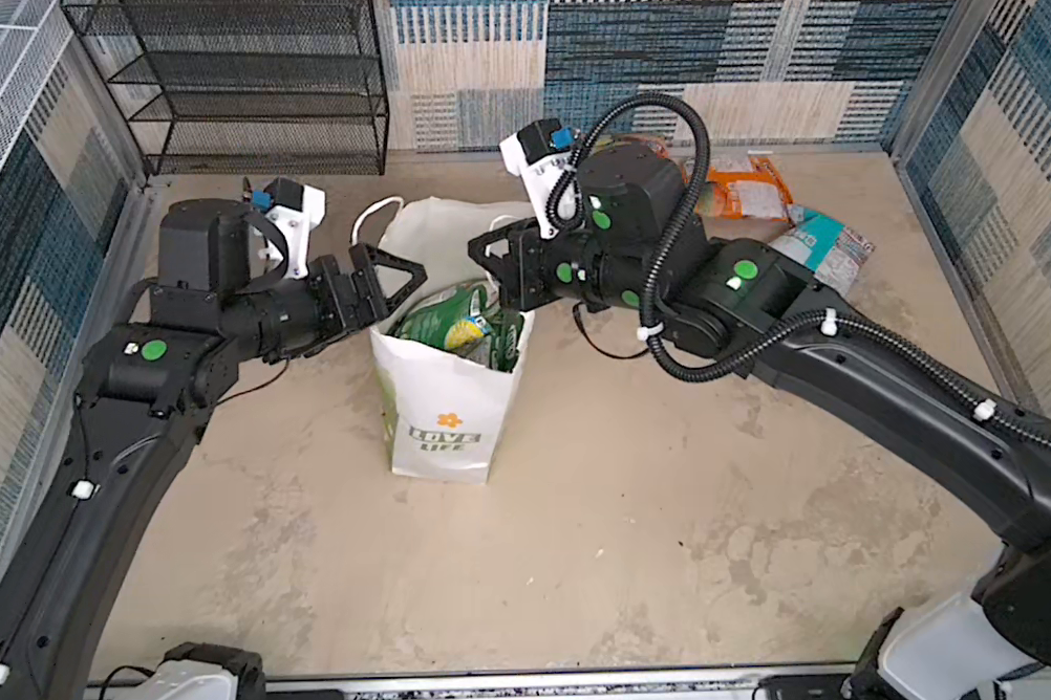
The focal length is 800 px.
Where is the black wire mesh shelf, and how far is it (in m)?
(233, 55), 1.129 m
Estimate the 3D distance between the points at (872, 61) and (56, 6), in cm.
107.6
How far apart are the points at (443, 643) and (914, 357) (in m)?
0.56
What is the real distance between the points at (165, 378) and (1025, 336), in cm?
102.6
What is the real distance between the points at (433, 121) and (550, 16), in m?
0.25
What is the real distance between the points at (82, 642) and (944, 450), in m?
0.52
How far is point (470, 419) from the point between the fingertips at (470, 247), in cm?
18.0
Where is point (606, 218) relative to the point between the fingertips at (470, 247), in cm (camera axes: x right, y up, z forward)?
9.8, 2.3, -17.2
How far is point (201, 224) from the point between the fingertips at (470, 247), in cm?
25.1
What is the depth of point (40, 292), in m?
1.00
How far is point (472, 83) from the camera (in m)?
1.18
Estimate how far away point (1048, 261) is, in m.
0.97
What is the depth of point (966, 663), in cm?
56.7
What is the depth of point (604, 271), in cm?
59.4
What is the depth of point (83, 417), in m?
0.49
